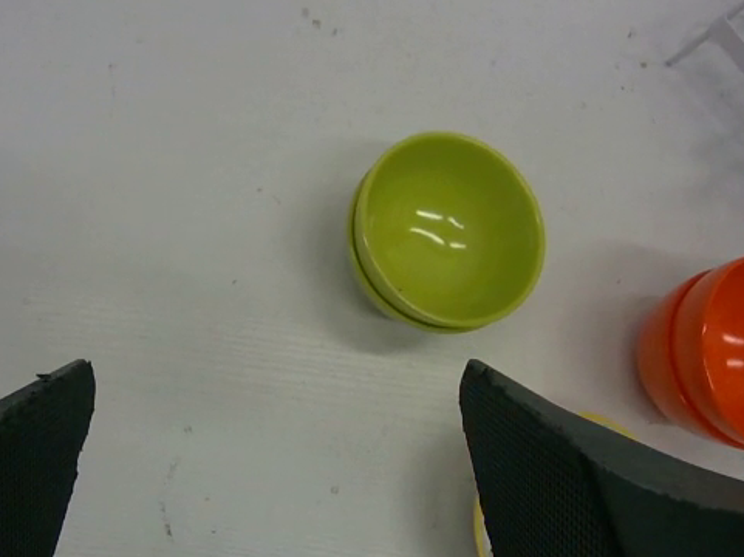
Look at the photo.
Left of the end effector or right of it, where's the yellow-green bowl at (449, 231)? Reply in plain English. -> For alignment with the yellow-green bowl, the direction of travel is right.
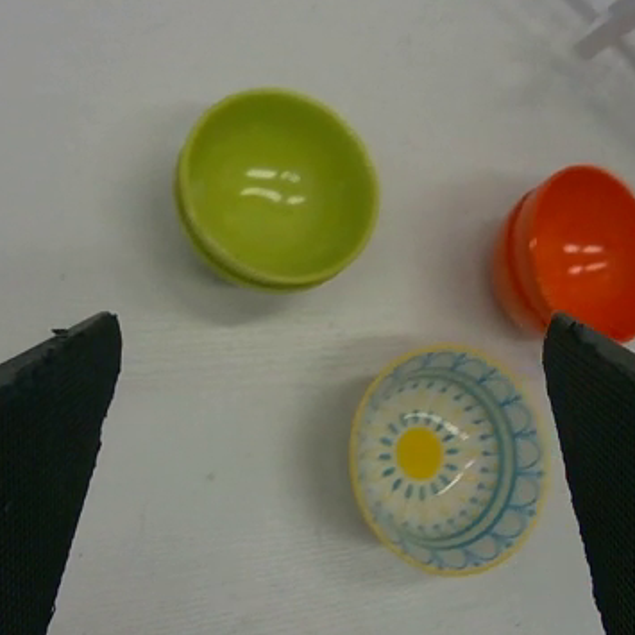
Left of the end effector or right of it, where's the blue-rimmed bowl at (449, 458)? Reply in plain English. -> For alignment with the blue-rimmed bowl at (449, 458), the direction of travel is right.
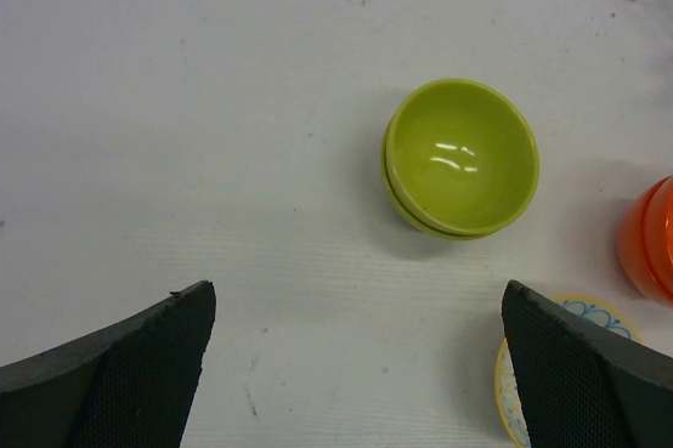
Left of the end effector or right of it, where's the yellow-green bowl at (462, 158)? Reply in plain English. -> For alignment with the yellow-green bowl, the direction of travel is right.
